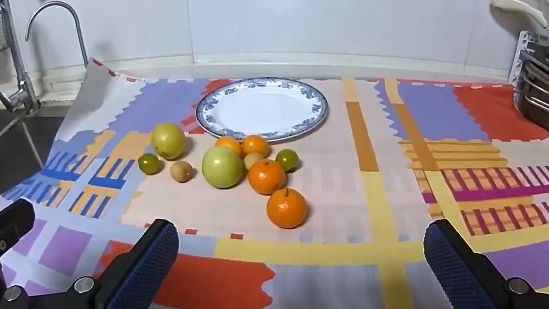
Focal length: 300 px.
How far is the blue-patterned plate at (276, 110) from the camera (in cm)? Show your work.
Physical size: about 21.8 cm
Edge pixels: (196, 110), (327, 110)
Size in pixels = 327 - 196 = 131 px
Distance from the camera = focal length * physical size / size in pixels = 300 * 21.8 / 131 = 49.9 cm
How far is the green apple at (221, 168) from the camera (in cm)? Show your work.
Physical size: about 4.9 cm
Edge pixels: (207, 152), (235, 183)
Size in pixels = sqrt((235 - 207)^2 + (183 - 152)^2) = 42 px
Distance from the camera = focal length * physical size / size in pixels = 300 * 4.9 / 42 = 35.0 cm
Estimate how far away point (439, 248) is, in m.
0.092
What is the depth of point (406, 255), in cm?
26.3
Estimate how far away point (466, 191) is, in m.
0.336
